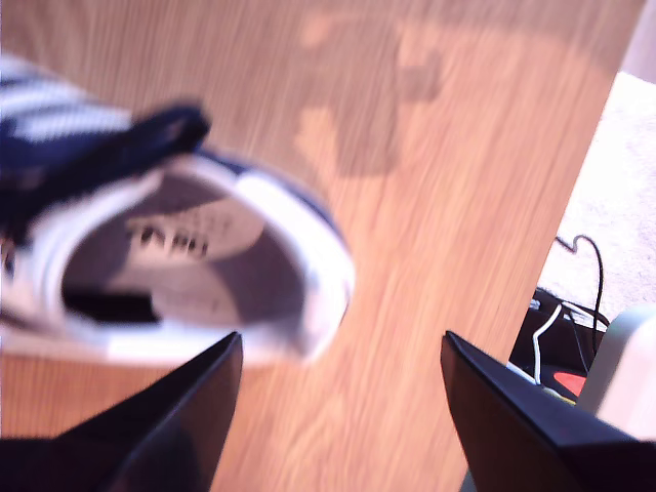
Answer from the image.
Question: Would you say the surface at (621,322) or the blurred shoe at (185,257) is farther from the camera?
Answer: the surface at (621,322)

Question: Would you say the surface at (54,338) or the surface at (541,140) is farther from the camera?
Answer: the surface at (541,140)

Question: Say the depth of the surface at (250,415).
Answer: 26.3 centimeters

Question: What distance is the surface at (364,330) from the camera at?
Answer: 26.3 centimeters

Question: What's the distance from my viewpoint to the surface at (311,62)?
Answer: 23.9 centimeters

